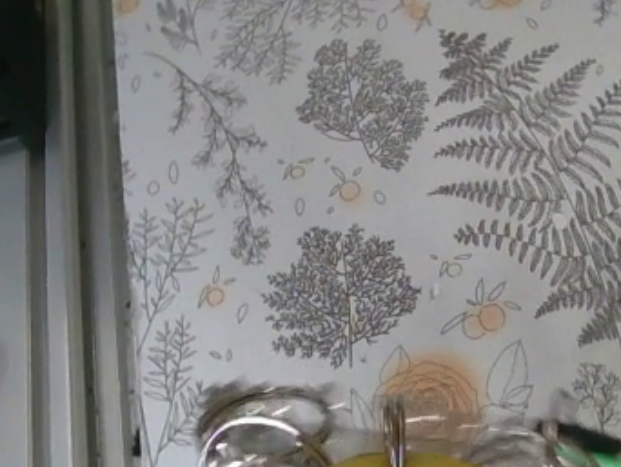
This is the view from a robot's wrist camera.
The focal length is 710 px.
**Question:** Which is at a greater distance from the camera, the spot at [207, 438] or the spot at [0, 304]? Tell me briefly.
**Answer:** The more distant is the spot at [0, 304].

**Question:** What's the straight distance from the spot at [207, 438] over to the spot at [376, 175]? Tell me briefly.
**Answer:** It comes to 12.7 cm.

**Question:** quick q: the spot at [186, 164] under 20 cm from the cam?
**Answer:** no

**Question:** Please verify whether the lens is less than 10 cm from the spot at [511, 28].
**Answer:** no

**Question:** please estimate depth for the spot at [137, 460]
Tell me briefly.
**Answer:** Close to 29.3 cm.

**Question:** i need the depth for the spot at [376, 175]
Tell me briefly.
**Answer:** Around 30.6 cm.

